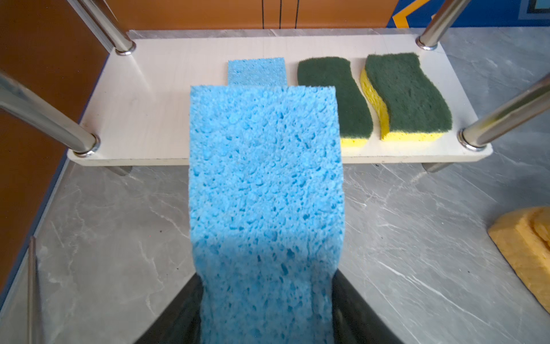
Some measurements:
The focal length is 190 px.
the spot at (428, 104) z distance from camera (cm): 21.8
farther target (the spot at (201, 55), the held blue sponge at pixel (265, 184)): spot at (201, 55)
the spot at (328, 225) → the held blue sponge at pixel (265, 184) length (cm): 3.4
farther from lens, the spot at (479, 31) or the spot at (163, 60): spot at (479, 31)
